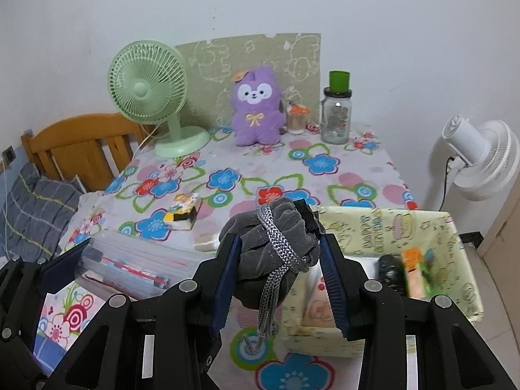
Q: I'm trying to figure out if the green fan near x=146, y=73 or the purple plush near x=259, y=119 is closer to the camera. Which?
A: The green fan.
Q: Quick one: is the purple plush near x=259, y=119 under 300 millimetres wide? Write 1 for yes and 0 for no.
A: 1
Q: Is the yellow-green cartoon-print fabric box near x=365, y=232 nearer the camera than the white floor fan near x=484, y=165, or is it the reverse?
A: The yellow-green cartoon-print fabric box.
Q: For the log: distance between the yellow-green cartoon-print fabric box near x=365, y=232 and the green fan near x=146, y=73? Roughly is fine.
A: 518 millimetres.
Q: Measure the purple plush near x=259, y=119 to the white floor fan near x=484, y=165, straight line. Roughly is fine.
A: 679 millimetres.
